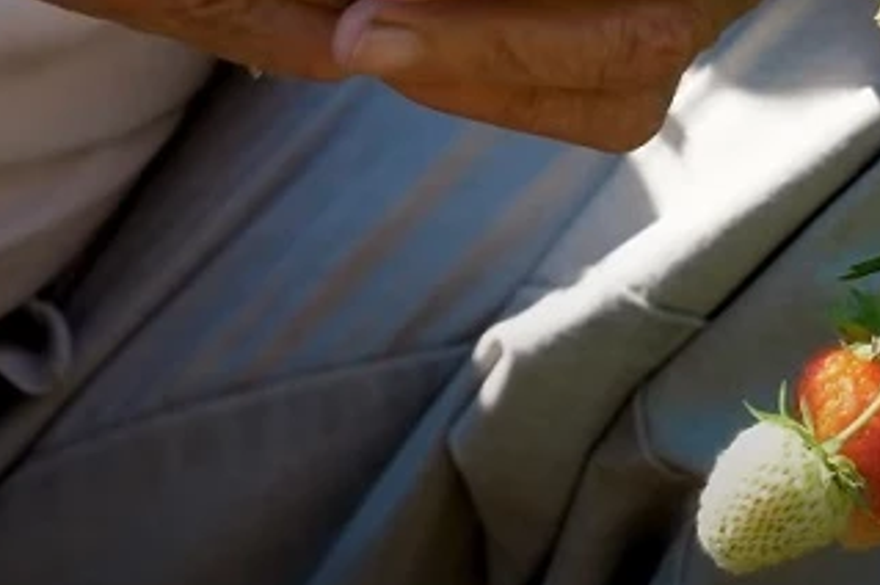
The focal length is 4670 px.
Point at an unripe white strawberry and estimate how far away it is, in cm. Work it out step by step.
Location: (773, 498)
Edges: (704, 547), (842, 459)
Span in the image = sqrt((842 - 704)**2 + (547 - 459)**2) = 164 px
Physical span ~ 2.7 cm
Distance from the camera = focal length * physical span / span in the image = 4670 * 2.7 / 164 = 76.9 cm
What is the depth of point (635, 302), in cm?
90.5
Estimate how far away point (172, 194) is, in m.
0.952
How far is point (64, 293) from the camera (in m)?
0.949
